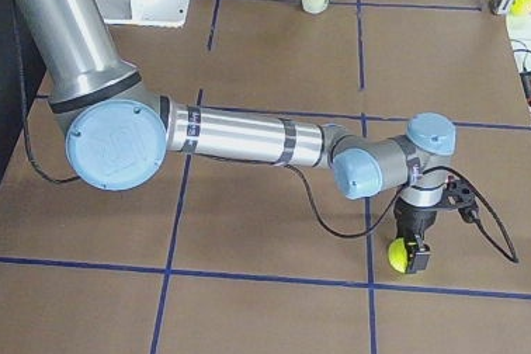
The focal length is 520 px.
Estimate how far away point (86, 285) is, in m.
1.01
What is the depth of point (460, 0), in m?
1.47
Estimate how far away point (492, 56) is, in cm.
134.9
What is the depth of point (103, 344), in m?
0.95
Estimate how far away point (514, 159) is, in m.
1.17
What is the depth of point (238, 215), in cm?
109.0
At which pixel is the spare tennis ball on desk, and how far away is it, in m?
(521, 4), 1.552 m
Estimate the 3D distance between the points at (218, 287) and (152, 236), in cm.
17.6
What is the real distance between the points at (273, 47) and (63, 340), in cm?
83.2
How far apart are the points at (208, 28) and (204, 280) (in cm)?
68.6
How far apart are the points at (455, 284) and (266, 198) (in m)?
0.41
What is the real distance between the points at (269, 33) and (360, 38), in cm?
24.5
